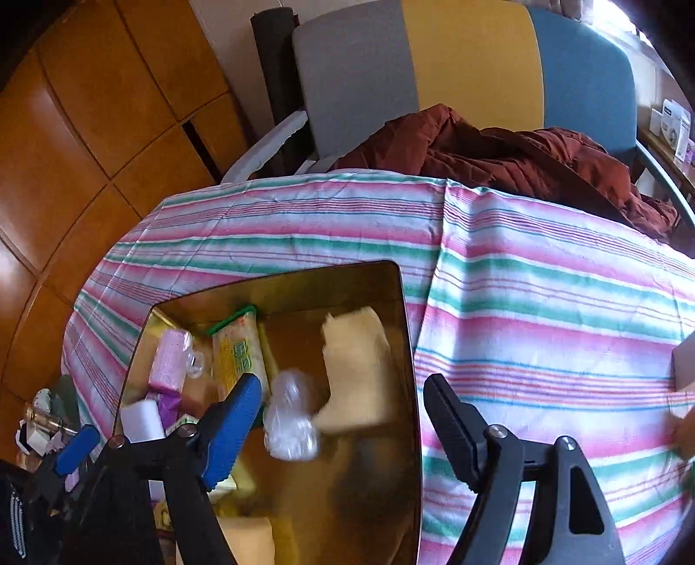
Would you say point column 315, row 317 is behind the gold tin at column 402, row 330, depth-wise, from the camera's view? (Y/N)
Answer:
Y
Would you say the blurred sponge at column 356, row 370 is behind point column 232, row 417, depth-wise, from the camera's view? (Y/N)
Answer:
Y
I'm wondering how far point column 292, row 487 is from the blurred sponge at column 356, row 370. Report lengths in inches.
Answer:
Roughly 4.4 inches in a straight line.
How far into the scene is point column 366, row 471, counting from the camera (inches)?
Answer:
6.4 inches from the camera.
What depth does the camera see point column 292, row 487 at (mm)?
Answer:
It's about 166 millimeters away.
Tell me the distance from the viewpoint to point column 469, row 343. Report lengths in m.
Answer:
Approximately 0.197 meters.
